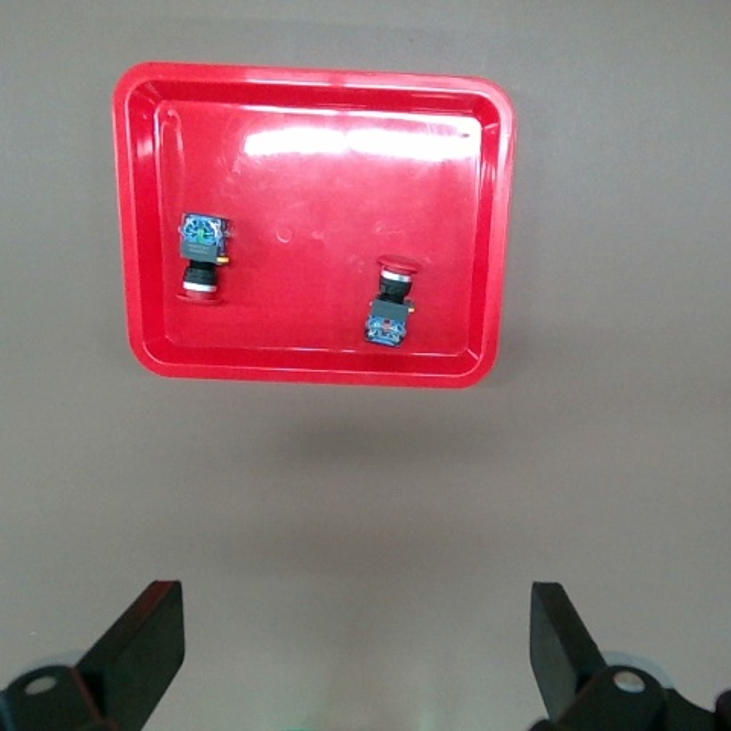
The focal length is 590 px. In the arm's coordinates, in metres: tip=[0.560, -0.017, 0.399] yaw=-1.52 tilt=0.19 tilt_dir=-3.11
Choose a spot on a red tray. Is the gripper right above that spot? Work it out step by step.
Red tray: at (335, 171)
Spot straight below the gripper: (385, 325)
Gap right in the picture ≈ -0.042 m
Gap up in the picture ≈ 0.134 m
Picture right, in the arm's axes = (cos(yaw), sin(yaw)) = (cos(-1.52), sin(-1.52)) = (0.051, -0.999)
Picture up, in the arm's axes = (-sin(yaw), cos(yaw)) = (0.999, 0.051)
Move = gap right × picture right + gap up × picture up = -0.042 × (0.051, -0.999) + 0.134 × (0.999, 0.051) = (0.132, 0.049) m
Target = tip + move = (0.560, -0.017) + (0.132, 0.049) = (0.692, 0.032) m
Distance to move = √(0.132² + 0.049²) = 0.141 m
Lined up (within 0.02 m)? 0.141 ≥ 0.02, so no
